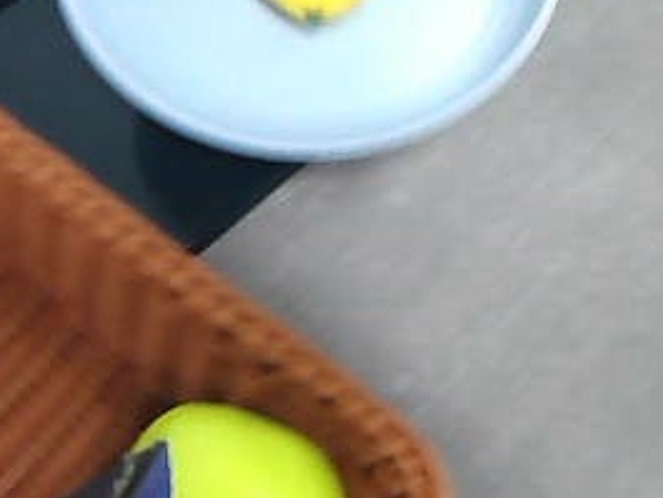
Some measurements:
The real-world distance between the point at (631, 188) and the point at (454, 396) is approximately 117 millimetres.
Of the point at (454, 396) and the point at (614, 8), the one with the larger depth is the point at (614, 8).
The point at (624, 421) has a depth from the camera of 420 millimetres.
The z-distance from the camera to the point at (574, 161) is 470 millimetres.
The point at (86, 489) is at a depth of 119 millimetres.
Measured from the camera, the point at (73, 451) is 421 millimetres away.
